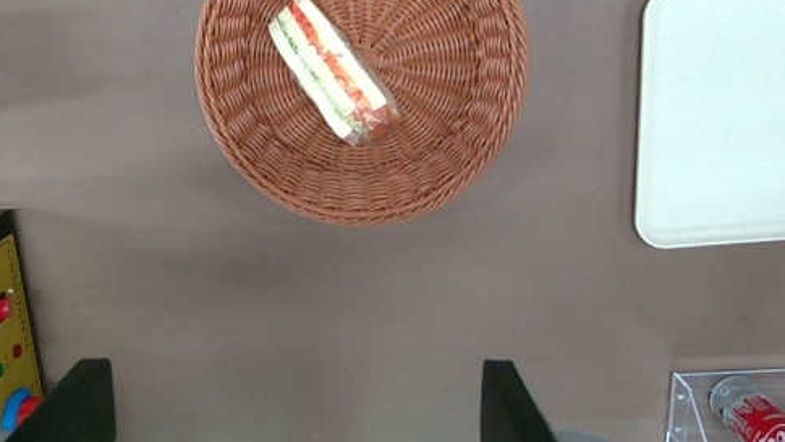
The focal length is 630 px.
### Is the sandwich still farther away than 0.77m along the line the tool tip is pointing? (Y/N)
N.

